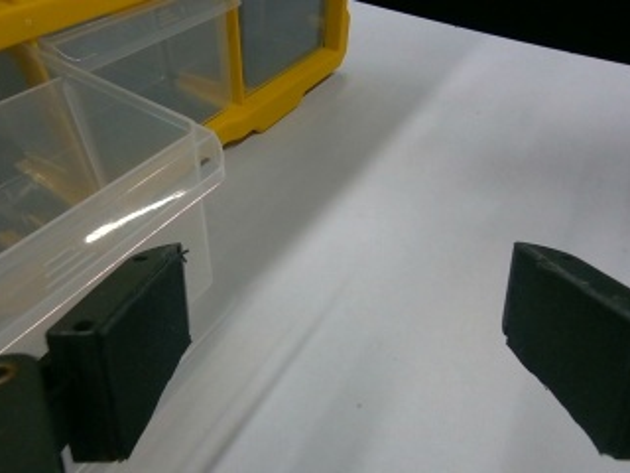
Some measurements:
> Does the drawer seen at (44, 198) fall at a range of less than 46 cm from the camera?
yes
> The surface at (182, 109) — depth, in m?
about 0.256 m
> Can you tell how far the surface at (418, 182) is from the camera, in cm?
about 28.7 cm
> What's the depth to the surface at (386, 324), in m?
about 0.211 m
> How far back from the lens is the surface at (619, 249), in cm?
about 25.2 cm
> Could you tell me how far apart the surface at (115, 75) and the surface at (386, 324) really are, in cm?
about 18.1 cm
